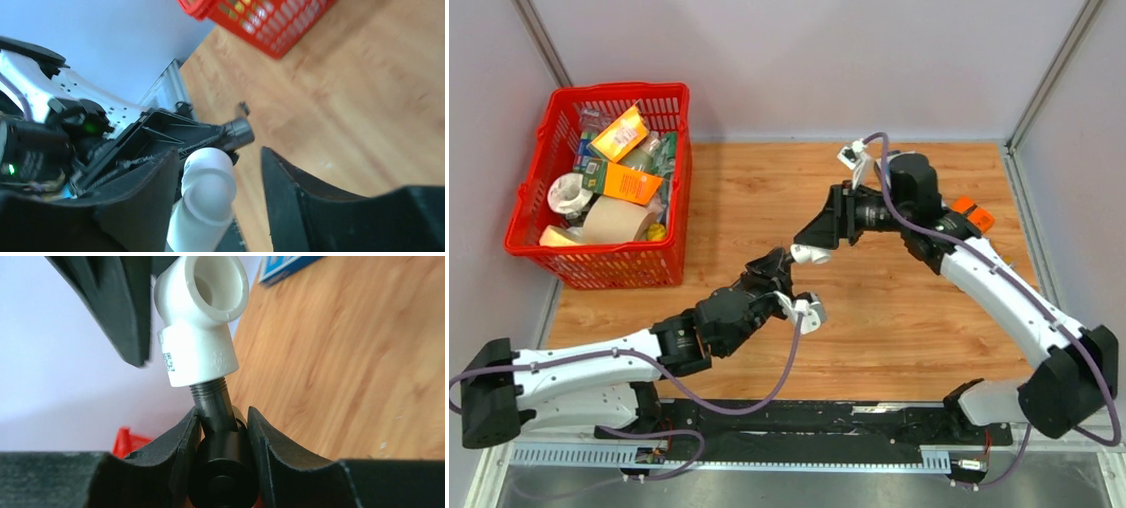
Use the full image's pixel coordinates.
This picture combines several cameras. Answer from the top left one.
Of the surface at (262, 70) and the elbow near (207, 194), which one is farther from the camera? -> Of the elbow near (207, 194) and the surface at (262, 70), the more remote from the camera is the surface at (262, 70).
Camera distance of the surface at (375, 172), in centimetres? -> The estimated depth of the surface at (375, 172) from the camera is 32.2 centimetres.
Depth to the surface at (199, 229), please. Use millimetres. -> Seen from the camera, the surface at (199, 229) lies at a depth of 135 millimetres.
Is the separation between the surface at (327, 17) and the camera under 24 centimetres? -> No
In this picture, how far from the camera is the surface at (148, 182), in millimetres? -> Along the camera's viewing axis, the surface at (148, 182) is 89 millimetres out.
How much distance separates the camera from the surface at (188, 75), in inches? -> The surface at (188, 75) has a depth from the camera of 28.0 inches.
